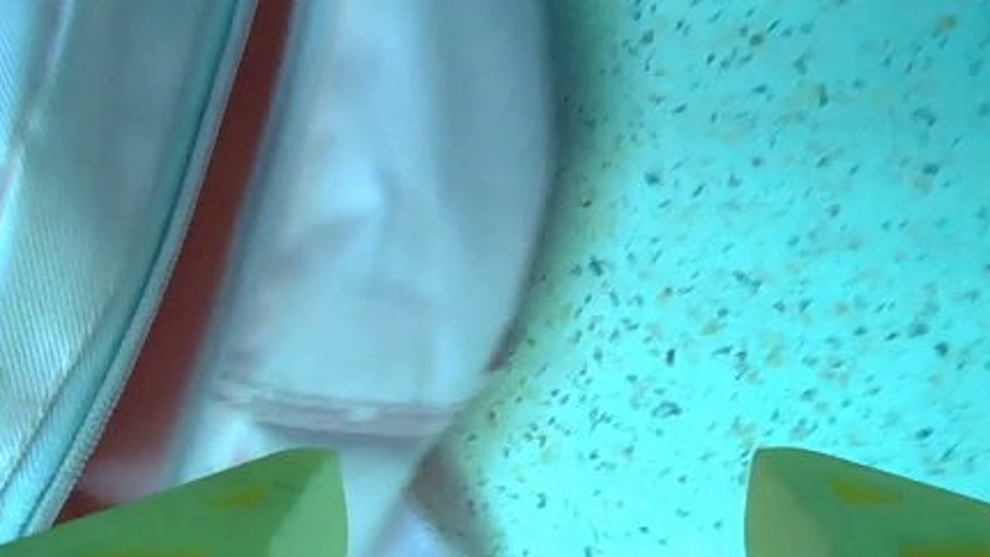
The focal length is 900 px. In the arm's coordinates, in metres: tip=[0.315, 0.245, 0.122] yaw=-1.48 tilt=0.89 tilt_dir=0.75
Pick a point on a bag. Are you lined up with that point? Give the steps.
Bag: pixel (171, 97)
Spot straight below the gripper: (883, 416)
Error right in the image ≈ -0.092 m
Error up in the image ≈ 0.061 m
Image right, in the arm's axes = (cos(yaw), sin(yaw)) = (cos(-1.48), sin(-1.48)) = (0.091, -0.996)
Image up, in the arm's axes = (-sin(yaw), cos(yaw)) = (0.996, 0.091)
Move = error right · image right + error up · image up = -0.092 · (0.091, -0.996) + 0.061 · (0.996, 0.091) = (0.052, 0.097) m
New position = tip + move = (0.315, 0.245) + (0.052, 0.097) = (0.367, 0.342) m
Distance to move = √(0.052² + 0.097²) = 0.110 m
Lined up (within 0.02 m)? 0.110 ≥ 0.02, so no
